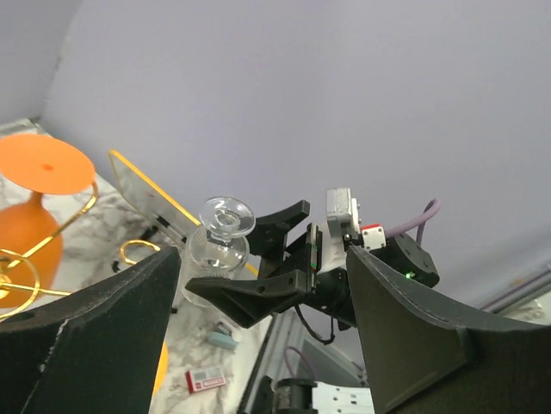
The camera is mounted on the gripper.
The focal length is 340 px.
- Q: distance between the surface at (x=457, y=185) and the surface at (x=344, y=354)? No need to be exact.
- 54 cm
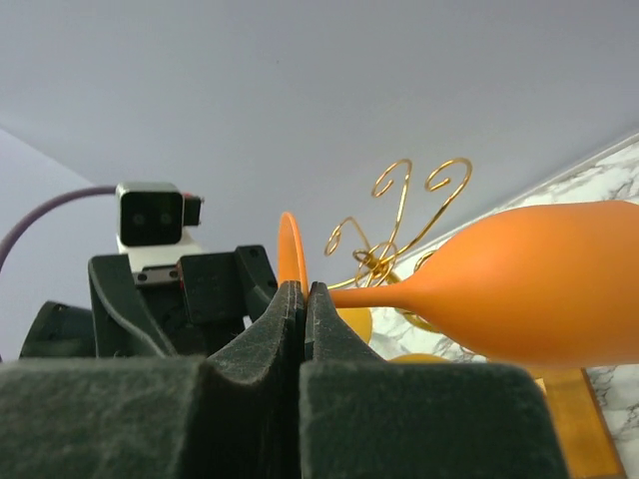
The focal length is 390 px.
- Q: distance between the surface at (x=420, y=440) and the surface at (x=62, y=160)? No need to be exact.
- 110 cm
